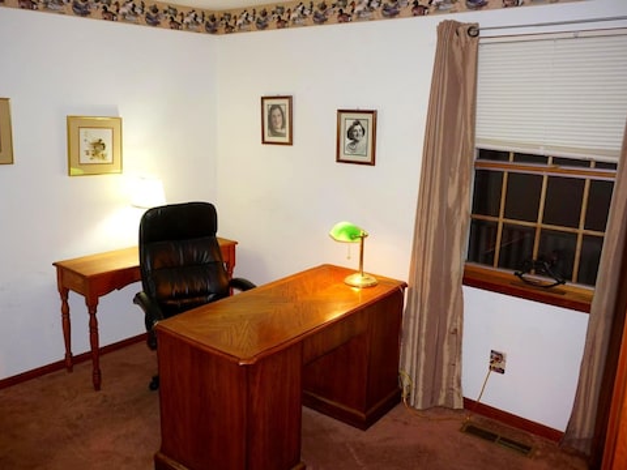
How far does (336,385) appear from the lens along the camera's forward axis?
3320 mm

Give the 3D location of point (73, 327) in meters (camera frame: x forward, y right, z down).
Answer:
(3.81, -1.72, 0.66)

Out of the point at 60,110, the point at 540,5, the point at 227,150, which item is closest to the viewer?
the point at 540,5

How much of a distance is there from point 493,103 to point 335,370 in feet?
5.95

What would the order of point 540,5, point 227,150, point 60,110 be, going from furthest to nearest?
point 227,150
point 60,110
point 540,5

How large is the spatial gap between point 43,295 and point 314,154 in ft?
6.92

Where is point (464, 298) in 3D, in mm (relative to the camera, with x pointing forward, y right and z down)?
(3373, 929, 391)

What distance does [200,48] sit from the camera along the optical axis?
4.28 metres

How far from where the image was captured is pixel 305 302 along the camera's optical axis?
301cm

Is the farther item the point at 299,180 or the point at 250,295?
the point at 299,180

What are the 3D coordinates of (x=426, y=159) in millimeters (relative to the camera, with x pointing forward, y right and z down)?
(3202, 662, -441)

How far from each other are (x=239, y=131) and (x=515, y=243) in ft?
7.55

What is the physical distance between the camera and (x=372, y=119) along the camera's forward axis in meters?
3.52

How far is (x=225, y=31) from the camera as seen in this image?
14.1 ft

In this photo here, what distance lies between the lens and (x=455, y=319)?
3304mm

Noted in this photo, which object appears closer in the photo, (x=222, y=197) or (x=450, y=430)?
(x=450, y=430)

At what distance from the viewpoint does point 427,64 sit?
3269 millimetres

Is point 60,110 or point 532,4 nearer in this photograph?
point 532,4

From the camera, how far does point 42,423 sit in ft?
10.2

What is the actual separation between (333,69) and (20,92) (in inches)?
79.0

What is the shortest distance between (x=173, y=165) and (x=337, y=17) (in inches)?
66.7

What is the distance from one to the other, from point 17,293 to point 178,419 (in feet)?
5.32

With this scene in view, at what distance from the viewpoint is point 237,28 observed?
4.23 m
